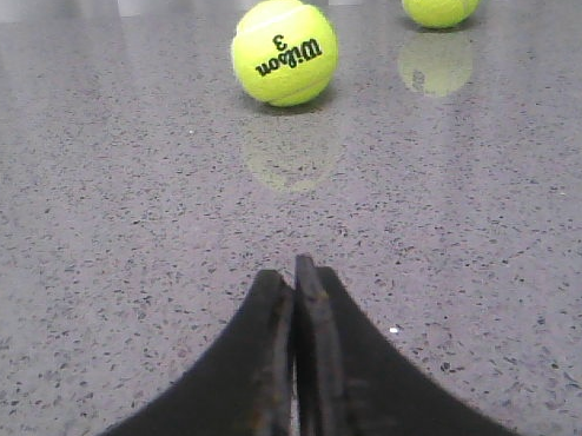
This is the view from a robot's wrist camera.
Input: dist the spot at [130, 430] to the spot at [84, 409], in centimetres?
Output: 12.9 centimetres
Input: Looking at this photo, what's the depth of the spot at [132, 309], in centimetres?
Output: 21.9 centimetres
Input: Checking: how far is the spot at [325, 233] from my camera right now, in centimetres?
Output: 25.1 centimetres
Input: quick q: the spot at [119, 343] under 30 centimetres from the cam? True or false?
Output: true
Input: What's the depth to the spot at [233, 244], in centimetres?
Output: 24.9 centimetres
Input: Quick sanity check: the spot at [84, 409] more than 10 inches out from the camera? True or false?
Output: false
